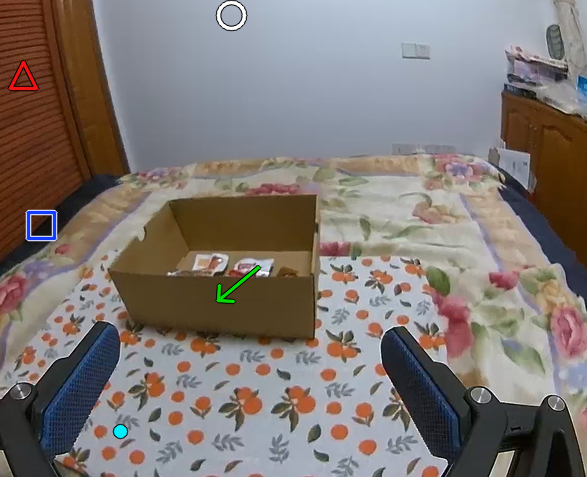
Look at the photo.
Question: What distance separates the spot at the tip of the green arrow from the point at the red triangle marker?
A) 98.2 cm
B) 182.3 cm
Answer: A

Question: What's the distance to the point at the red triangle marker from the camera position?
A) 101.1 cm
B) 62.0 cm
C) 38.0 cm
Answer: B

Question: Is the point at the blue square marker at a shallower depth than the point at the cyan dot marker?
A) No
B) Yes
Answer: A

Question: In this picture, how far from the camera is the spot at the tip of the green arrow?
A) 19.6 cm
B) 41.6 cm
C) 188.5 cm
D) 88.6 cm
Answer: B

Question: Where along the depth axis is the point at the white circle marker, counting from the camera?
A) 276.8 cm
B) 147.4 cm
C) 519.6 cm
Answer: B

